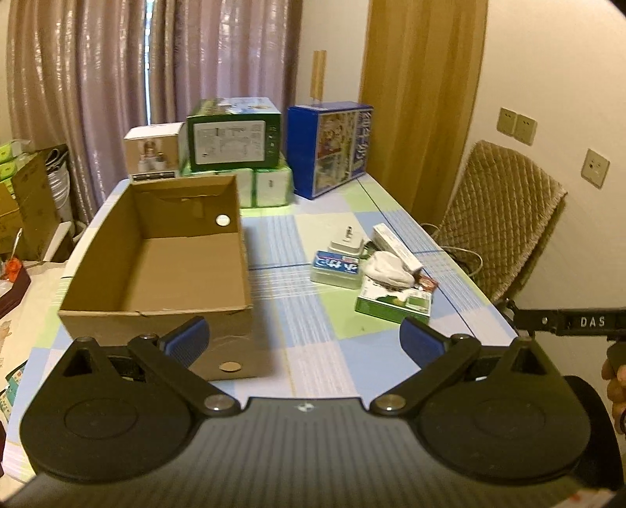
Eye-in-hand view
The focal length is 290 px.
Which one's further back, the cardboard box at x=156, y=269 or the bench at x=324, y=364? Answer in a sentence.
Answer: Between the cardboard box at x=156, y=269 and the bench at x=324, y=364, the object deeper in the scene is the cardboard box.
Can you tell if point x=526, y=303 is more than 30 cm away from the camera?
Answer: Yes
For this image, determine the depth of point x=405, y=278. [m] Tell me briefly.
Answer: The distance from the camera to point x=405, y=278 is 0.445 m.
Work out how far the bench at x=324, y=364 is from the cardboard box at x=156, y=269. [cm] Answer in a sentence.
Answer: Measured point to point, the bench at x=324, y=364 and the cardboard box at x=156, y=269 are 33.4 cm apart.
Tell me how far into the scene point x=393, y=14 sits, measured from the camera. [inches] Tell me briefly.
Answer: Point x=393, y=14 sits 26.0 in from the camera.
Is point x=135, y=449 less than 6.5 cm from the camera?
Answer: Yes
